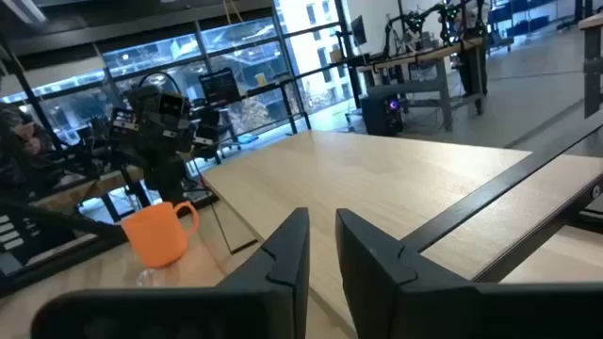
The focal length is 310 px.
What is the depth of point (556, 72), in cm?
409.0
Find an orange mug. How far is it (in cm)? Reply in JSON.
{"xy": [155, 234], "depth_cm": 51.0}
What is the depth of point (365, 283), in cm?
7.9
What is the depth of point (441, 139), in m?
3.200
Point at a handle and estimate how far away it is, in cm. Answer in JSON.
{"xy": [185, 203], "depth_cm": 67.6}
